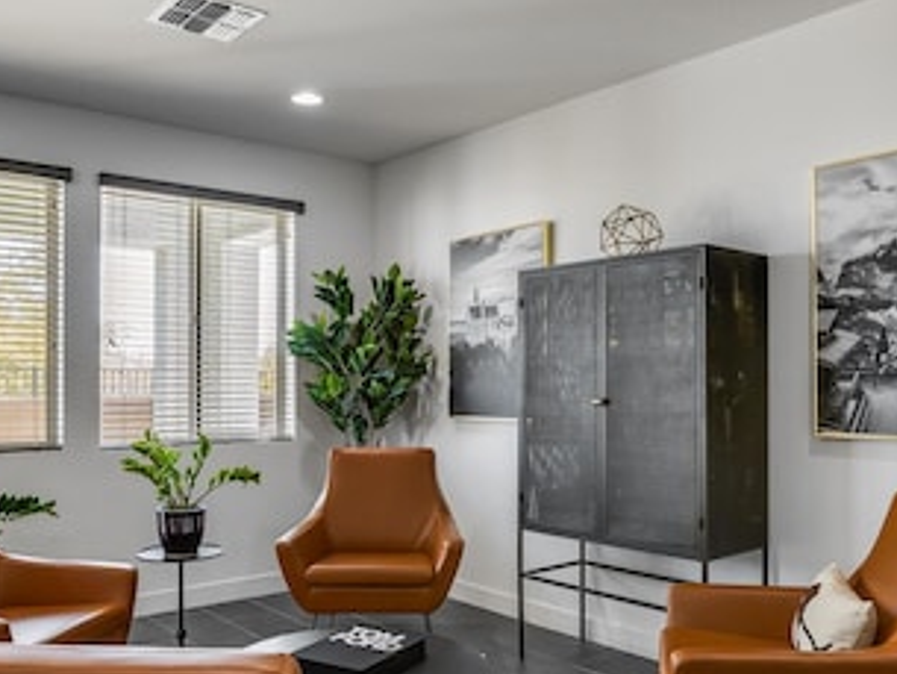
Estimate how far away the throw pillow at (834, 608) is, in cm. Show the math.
Edge pixels: (833, 564), (833, 651)
Actual size ≈ 26.3 cm
Size in pixels = 651 - 564 = 87 px
Focal length ≈ 850 px
Distance = focal length * actual size / size in pixels = 850 * 26.3 / 87 = 257.0 cm
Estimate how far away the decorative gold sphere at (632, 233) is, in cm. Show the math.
Edge pixels: (599, 230), (664, 230)
Actual size ≈ 31.2 cm
Size in pixels = 664 - 599 = 65 px
Distance = focal length * actual size / size in pixels = 850 * 31.2 / 65 = 408.0 cm
